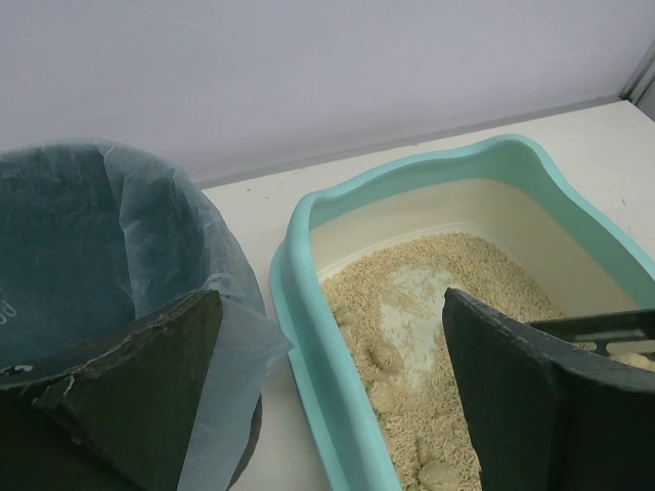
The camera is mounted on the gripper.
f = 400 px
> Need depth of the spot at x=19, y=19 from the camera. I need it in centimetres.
41.3 centimetres
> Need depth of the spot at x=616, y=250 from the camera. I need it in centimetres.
34.9 centimetres
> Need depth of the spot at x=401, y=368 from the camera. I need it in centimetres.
42.4 centimetres
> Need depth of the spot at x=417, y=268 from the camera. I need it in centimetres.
50.9 centimetres
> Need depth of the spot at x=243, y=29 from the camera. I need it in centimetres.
47.6 centimetres
